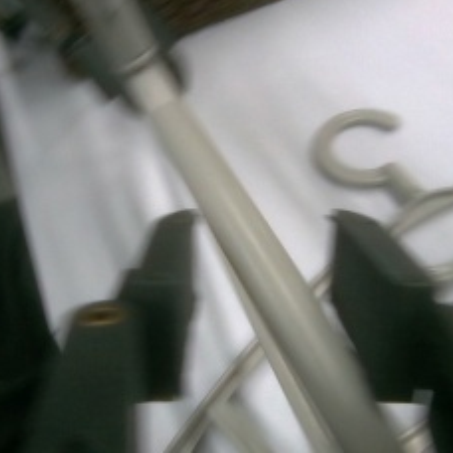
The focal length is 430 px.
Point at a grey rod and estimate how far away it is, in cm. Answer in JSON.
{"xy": [318, 358], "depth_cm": 8.7}
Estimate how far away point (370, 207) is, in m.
0.260
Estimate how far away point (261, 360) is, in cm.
22.4
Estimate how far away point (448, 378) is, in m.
0.063
